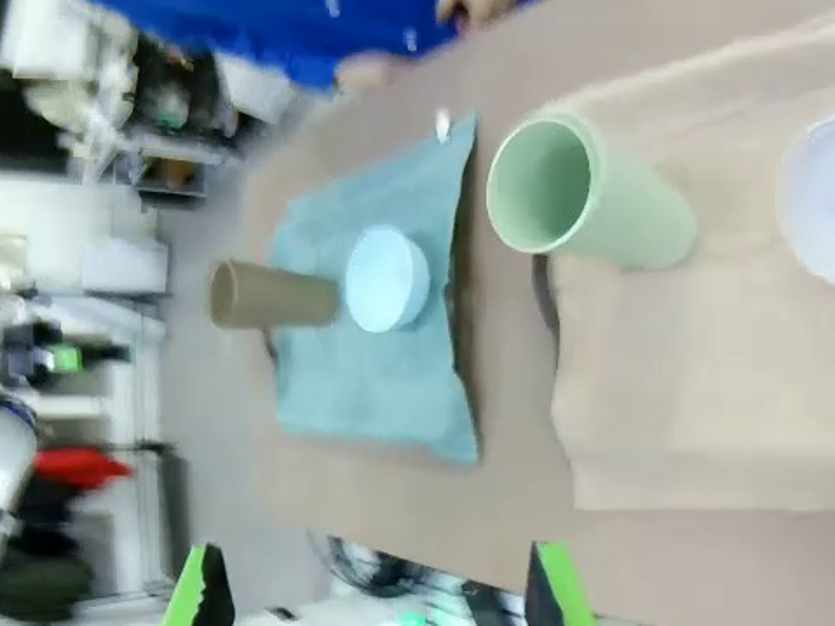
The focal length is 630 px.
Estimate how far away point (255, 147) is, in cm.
287.6
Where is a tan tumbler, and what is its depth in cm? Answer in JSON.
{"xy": [250, 295], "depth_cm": 77.4}
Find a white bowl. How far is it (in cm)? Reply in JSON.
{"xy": [386, 272], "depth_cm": 66.8}
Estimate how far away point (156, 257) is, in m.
3.900
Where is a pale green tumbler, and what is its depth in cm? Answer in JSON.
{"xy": [563, 190], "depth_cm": 42.0}
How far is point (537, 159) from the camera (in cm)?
39.5
